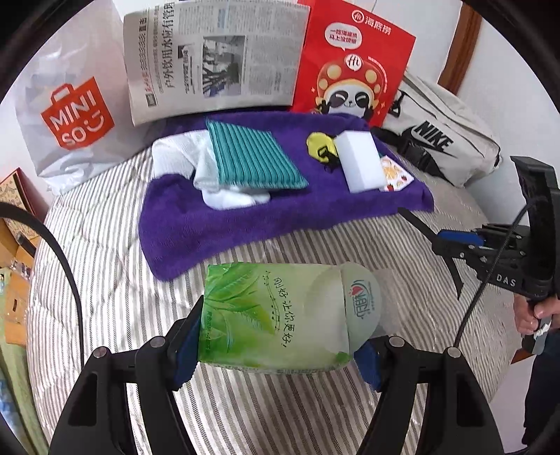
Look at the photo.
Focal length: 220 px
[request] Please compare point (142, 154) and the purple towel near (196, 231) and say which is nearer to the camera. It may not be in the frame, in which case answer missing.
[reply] The purple towel near (196, 231)
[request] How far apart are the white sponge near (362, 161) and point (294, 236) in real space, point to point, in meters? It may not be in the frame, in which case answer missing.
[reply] About 0.133 metres
